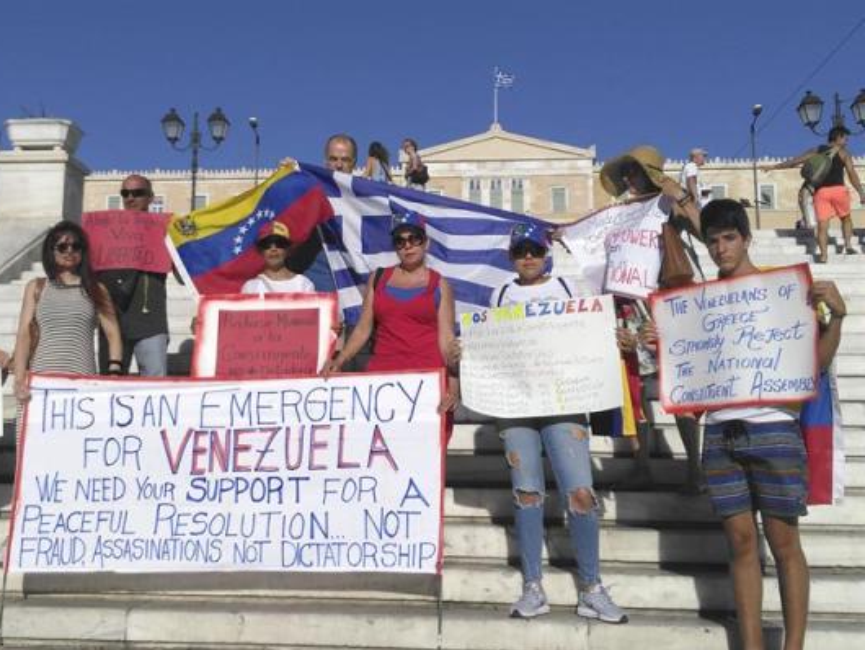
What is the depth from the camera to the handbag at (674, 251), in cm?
500.8
